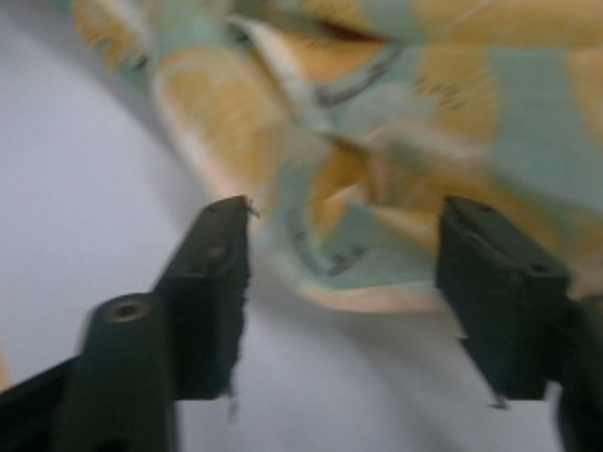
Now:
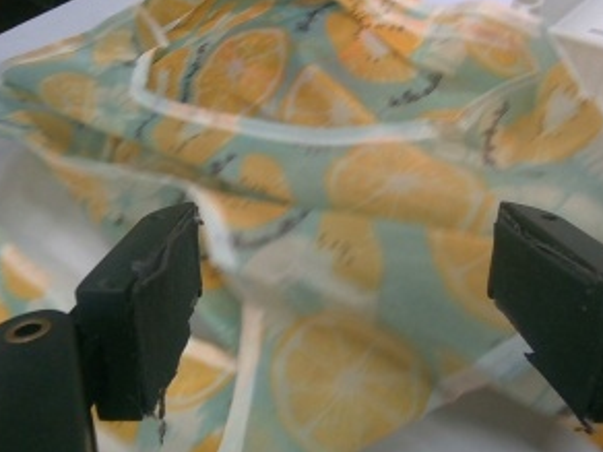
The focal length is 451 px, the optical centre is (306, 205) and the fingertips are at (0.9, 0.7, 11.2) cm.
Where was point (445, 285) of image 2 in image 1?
[589, 126]
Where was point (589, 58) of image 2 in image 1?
out of view
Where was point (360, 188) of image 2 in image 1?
out of view
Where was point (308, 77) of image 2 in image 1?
out of view
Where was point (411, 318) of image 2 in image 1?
[540, 174]
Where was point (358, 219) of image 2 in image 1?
[466, 51]
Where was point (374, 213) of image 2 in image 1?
[487, 36]
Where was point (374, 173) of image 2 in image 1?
out of view
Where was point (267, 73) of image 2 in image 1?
out of view
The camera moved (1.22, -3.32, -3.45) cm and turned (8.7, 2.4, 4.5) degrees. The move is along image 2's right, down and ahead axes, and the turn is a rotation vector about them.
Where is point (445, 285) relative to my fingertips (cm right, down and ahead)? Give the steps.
In image 1: (589, 126)
Lens distortion: small
With the camera's turn undone = (589, 126) rotated by (-8.7, -2.4, -4.5) degrees = (554, 176)
Disparity in x = 554 − 445 = 109 px
Pixels from centre = 554 − 306 = 248 px
Depth = (focal length × move right − pixels from centre × move ahead) ÷ disparity = (451 × 1.22 − 248 × (-3.45)) ÷ 109 = (550.22 − (-855.6)) ÷ 109 = 1405.82 ÷ 109 = 12.9 cm
Right of the camera = (x − centre x) × depth ÷ focal length = (445 − 306) × 12.9 ÷ 451 = 4.0 cm
Down from the camera = (y − centre y) × depth ÷ focal length = (285 − 205) × 12.9 ÷ 451 = 2.3 cm
Offset = (right, down, depth) − fingertips = (4.0, 2.3, 12.9) − (0.9, 0.7, 11.2) = (3.1, 1.6, 1.7) cm
Would closing now pinch that exact spot? no
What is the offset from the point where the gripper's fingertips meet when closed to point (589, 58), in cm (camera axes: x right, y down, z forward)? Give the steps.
In image 1: out of view, so can't triangulate
Estimated depth ≈ 22.6 cm
Right of the camera ≈ 14.3 cm
Down from the camera ≈ -7.5 cm
Offset = (right, down, depth) − fingertips = (14.3, -7.5, 22.6) − (0.9, 0.7, 11.2) = (13.4, -8.2, 11.4) cm
Would closing now pinch that exact spot? no
